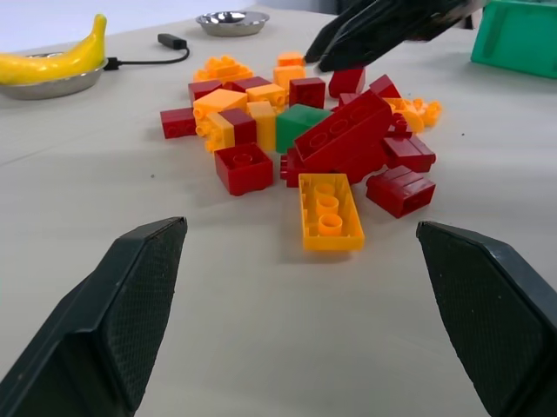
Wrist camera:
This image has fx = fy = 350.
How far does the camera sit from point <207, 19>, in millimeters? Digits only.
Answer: 706
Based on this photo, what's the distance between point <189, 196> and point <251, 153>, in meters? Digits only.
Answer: 0.056
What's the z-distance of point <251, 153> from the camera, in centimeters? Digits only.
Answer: 26.1
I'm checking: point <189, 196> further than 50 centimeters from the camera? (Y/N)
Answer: N
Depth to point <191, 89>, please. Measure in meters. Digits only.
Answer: 0.343
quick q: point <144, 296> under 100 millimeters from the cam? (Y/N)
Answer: Y
